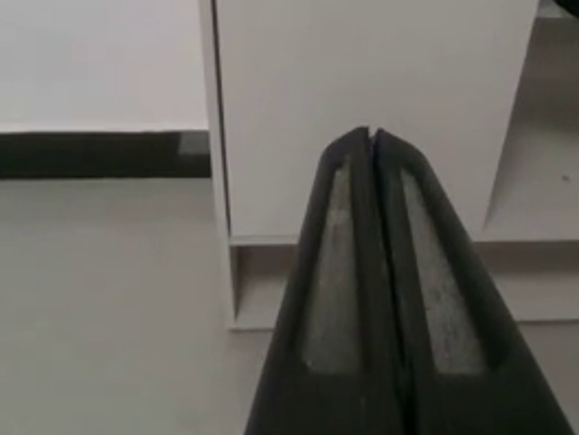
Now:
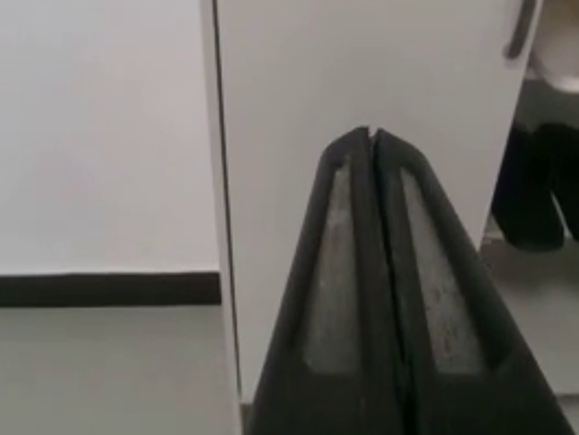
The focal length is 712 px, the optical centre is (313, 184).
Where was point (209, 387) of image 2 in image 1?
[195, 260]
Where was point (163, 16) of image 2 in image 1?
out of view
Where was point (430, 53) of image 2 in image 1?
out of view
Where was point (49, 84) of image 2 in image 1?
out of view
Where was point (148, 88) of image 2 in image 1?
out of view
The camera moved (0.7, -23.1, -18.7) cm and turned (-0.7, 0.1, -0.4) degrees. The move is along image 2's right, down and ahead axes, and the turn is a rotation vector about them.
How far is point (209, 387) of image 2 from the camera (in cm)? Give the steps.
In image 1: (195, 260)
Lens distortion: small
With the camera's turn undone = (195, 260) rotated by (0.7, -0.1, 0.4) degrees = (193, 250)
Disparity in y = 250 - 387 = -137 px
Pixels from centre = 250 - 184 = 66 px
Depth = (focal length * move down - pixels from centre * move ahead) / disparity = (712 * (-23.1) - 66 * (-18.7)) / (-137) = (-16447.2 - (-1234.2)) / (-137) = -15213 / (-137) = 111.0 cm
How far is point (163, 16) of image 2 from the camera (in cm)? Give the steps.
In image 1: out of view, so can't triangulate
Depth by eye ≈ 87.7 cm
